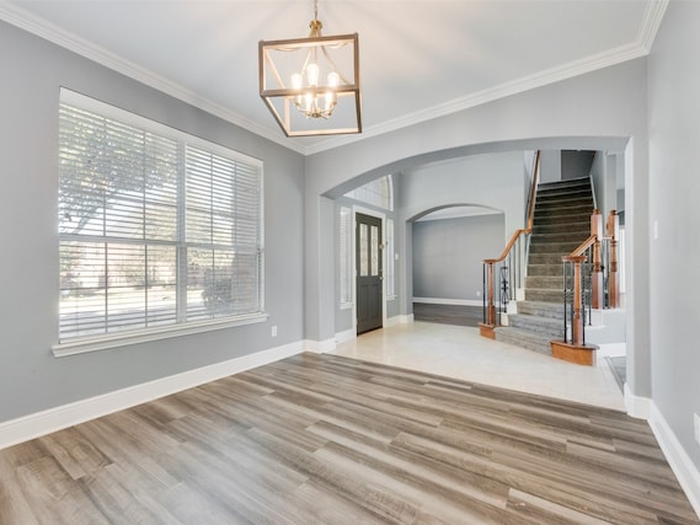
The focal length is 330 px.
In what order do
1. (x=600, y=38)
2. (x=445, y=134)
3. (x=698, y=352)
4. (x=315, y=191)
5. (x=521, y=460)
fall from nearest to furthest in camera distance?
(x=698, y=352)
(x=521, y=460)
(x=600, y=38)
(x=445, y=134)
(x=315, y=191)

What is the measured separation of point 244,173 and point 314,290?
5.84 ft

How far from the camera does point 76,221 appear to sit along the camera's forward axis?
2.40 metres

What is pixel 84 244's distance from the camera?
2435 mm

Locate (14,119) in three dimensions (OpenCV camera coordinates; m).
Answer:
(-2.29, -0.97, 2.13)

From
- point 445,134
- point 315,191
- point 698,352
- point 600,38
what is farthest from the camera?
point 315,191

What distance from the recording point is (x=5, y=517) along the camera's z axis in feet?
4.87

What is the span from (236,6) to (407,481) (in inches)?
122

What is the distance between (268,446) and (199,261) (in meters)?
1.96

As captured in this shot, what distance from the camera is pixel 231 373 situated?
3554mm

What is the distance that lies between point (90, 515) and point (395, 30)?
11.2 ft

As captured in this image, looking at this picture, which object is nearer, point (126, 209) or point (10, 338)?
point (10, 338)

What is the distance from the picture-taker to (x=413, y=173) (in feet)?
22.9

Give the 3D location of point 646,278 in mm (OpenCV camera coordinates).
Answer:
(2250, 122, 2607)

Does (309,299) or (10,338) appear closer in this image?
(10,338)

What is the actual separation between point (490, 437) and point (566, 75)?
3.02 m

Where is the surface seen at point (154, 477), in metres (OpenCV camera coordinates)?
(-1.10, 1.20, 1.78)

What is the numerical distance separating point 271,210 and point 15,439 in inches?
118

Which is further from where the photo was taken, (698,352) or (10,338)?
(10,338)

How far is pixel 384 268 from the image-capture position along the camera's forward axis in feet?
21.3

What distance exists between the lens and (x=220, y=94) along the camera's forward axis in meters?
3.21

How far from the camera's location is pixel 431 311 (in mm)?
8644

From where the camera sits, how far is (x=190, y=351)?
318 centimetres
